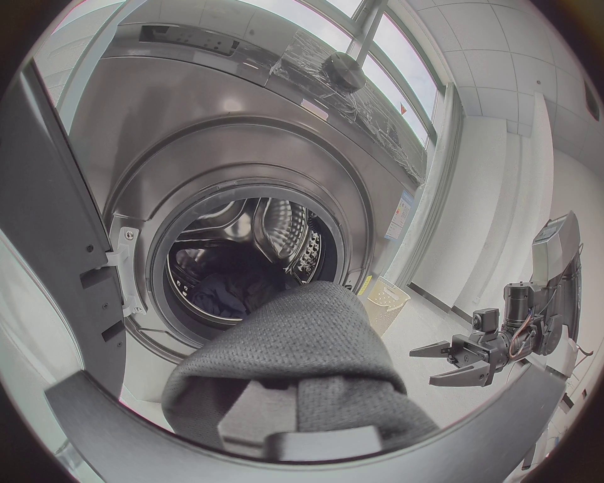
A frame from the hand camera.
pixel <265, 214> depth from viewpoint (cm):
49.4
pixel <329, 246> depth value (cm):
30.6
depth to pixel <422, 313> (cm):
147.6
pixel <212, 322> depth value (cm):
29.8
